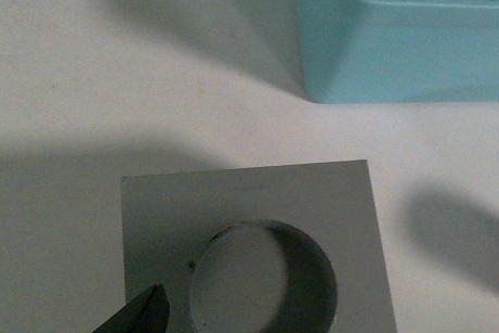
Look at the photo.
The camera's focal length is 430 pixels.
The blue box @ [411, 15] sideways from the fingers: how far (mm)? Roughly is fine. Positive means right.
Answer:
35
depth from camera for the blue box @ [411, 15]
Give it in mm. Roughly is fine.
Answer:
162
